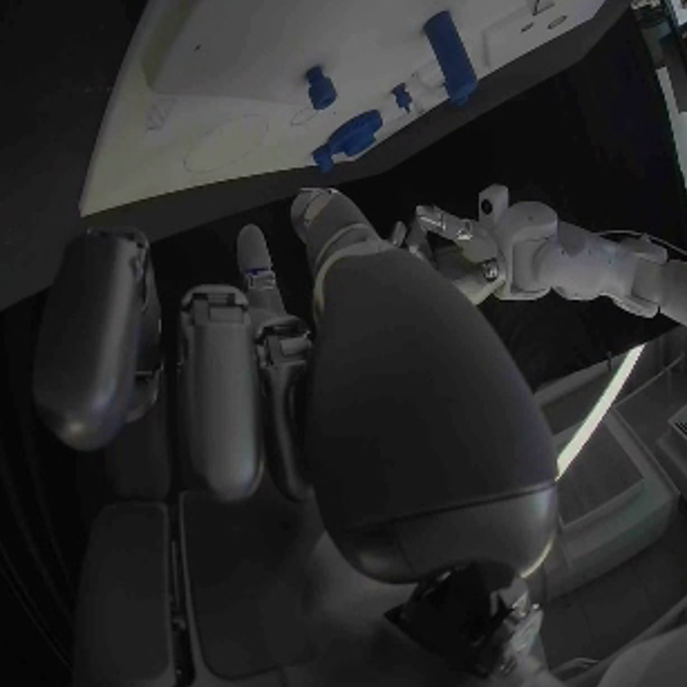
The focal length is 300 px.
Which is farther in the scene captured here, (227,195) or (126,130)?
(227,195)

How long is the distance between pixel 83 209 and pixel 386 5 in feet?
0.632

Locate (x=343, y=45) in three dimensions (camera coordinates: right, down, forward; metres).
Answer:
(0.001, -0.111, 0.112)

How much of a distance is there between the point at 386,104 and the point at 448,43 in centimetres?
14.9

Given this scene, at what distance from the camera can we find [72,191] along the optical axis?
0.114 meters

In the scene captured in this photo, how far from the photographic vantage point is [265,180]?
0.308m

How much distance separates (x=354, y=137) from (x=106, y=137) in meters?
0.222

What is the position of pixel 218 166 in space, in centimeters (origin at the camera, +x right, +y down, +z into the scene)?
(-9.6, -10.5, 19.8)

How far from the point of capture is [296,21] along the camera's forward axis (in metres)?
0.082

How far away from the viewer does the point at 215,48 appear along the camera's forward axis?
0.243 feet

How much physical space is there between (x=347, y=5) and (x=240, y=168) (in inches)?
6.71

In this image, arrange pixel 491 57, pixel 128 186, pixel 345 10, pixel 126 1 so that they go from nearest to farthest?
pixel 126 1 < pixel 345 10 < pixel 128 186 < pixel 491 57

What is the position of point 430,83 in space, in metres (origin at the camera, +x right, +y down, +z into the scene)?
(0.090, -0.204, 0.245)

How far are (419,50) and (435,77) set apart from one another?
0.311ft

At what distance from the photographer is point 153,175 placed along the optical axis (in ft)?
0.513

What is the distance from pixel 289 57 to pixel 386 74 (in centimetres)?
10.5

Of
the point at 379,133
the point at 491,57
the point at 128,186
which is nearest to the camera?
the point at 128,186

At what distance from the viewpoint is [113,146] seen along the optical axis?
107mm

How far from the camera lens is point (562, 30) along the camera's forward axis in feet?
0.683

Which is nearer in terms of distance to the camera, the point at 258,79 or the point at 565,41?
the point at 258,79

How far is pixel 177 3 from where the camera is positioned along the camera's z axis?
0.058 metres

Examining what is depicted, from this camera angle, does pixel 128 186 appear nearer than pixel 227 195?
Yes

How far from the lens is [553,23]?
0.184m
